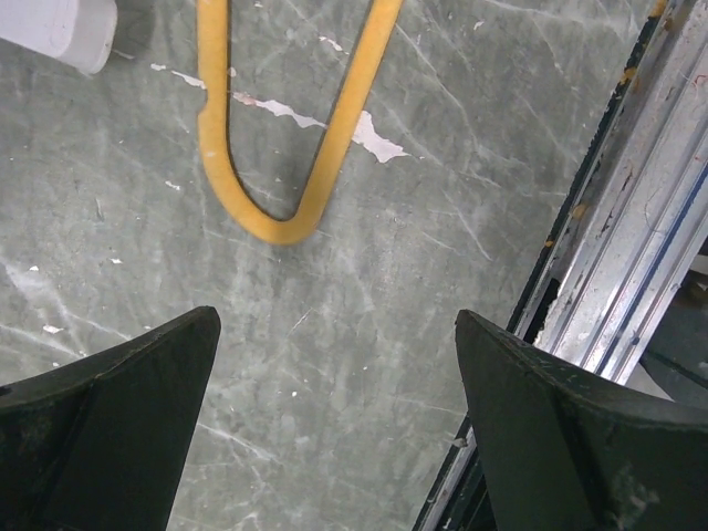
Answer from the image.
Do you think point (511, 139) or point (34, 491) is closer to the camera?
point (34, 491)

Do you think point (572, 373) or point (586, 195) is closer to the camera?
point (572, 373)

Do you think point (579, 440) or point (319, 457) is closer to the camera?
point (579, 440)

Compute the depth of point (526, 209) in camera coordinates. Round it. Don't use digits.
twenty-five centimetres

Any idea how far point (586, 195) is from point (526, 209)? Round it. Don't use digits.
five centimetres

How distant is point (319, 457) from point (511, 139)? Round it. Don't use digits.
twenty-two centimetres

